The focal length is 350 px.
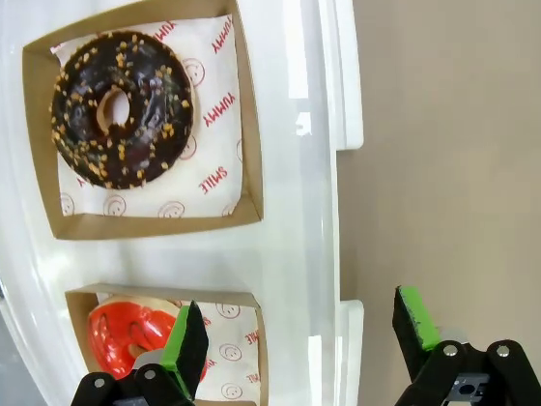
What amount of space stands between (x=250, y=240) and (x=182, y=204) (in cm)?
5.0

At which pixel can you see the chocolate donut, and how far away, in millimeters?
(121, 110), 193 millimeters

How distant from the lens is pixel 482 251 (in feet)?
0.75

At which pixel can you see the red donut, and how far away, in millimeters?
(128, 331), 213 millimeters

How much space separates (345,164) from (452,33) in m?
0.12

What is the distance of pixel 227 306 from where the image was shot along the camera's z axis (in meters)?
0.23

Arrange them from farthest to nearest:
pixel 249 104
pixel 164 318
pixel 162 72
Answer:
pixel 164 318
pixel 249 104
pixel 162 72

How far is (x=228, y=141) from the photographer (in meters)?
0.21

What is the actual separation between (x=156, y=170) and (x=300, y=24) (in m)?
0.12

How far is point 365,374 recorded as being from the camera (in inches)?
10.21

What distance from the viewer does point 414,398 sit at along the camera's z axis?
0.07m

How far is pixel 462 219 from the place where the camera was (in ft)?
0.73

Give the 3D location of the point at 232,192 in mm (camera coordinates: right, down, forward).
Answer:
(-24, -6, 219)

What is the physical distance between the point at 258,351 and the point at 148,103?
0.598ft

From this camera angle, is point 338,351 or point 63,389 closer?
point 338,351

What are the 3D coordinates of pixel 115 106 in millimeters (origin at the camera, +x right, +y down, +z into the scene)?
(-93, -57, 190)

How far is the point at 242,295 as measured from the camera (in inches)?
8.97

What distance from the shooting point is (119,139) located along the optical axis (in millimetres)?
177

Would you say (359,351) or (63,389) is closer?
(359,351)
